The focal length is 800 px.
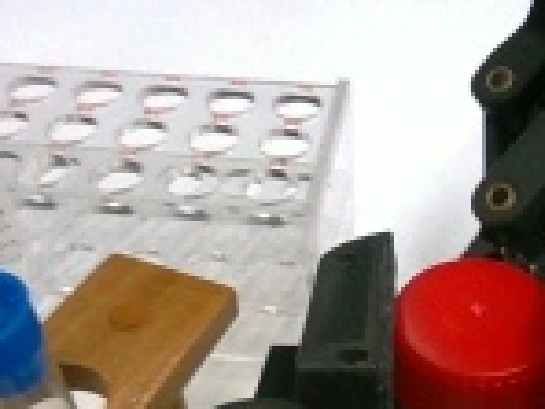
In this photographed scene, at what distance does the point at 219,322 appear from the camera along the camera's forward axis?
188 mm

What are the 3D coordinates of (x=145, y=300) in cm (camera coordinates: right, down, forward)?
(-2.9, 2.3, 19.1)

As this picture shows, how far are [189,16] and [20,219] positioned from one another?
272 mm

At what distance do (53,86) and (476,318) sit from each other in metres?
0.241

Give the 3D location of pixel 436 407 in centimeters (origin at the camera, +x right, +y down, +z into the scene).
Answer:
(2.1, 2.6, 9.8)

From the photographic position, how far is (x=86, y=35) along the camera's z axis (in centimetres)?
49.6

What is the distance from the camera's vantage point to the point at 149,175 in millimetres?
260

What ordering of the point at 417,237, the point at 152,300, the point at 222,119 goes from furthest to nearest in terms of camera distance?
the point at 417,237, the point at 222,119, the point at 152,300

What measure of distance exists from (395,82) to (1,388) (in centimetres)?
32.6

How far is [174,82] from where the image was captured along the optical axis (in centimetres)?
30.4

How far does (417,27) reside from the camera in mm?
483

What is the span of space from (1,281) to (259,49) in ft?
1.131

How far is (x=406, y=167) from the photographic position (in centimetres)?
37.2

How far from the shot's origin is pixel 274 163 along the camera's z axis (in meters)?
0.261

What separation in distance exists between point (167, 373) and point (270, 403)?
105 millimetres

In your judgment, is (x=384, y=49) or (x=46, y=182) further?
(x=384, y=49)

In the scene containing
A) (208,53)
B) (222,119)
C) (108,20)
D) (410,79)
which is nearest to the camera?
(222,119)

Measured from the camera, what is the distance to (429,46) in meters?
0.463

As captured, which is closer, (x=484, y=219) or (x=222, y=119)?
(x=484, y=219)

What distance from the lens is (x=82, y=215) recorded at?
25.8cm

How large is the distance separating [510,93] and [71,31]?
1.327 ft

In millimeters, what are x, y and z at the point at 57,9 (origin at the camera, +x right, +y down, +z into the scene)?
(-128, -118, 529)

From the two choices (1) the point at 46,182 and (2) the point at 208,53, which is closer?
(1) the point at 46,182
